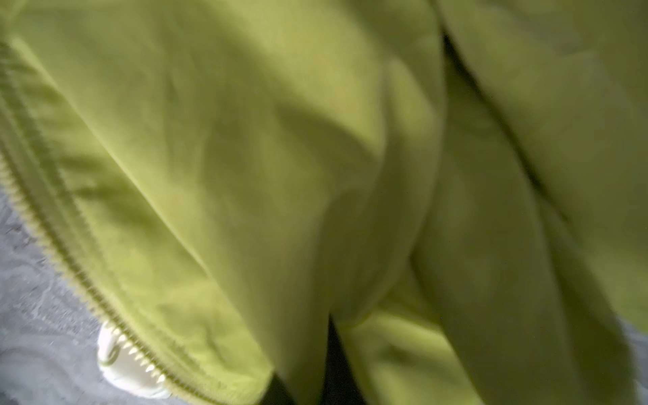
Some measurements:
the surface at (342,354) depth value - 2.8 inches
the surface at (468,180) behind the surface at (90,37) (depth) - 1.0 inches
spatial distance the surface at (393,35) to the surface at (342,354) - 4.1 inches
